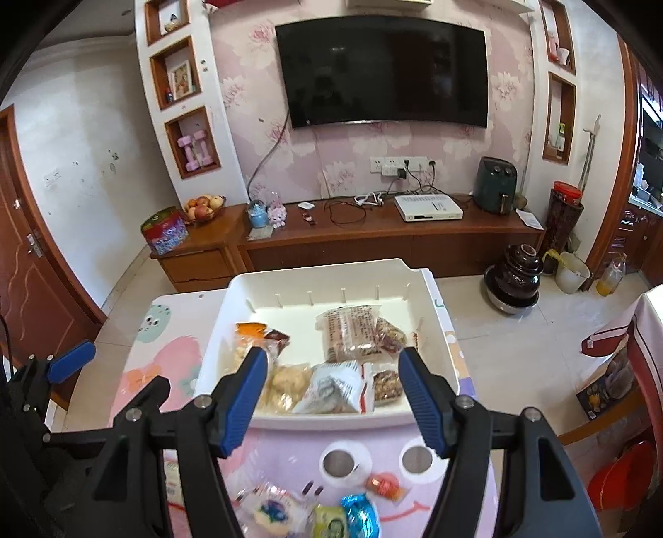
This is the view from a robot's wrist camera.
* **farther target (the spot at column 352, row 96, the spot at column 250, row 368):** the spot at column 352, row 96
* **excess range of the spot at column 204, row 161 relative to the spot at column 371, row 334:** 0.87 m
* **measured depth of the spot at column 483, row 289:** 1.30 m
* **the spot at column 400, row 166 depth value:** 1.31 m
* **the spot at column 264, row 164 camera range:** 1.32 m
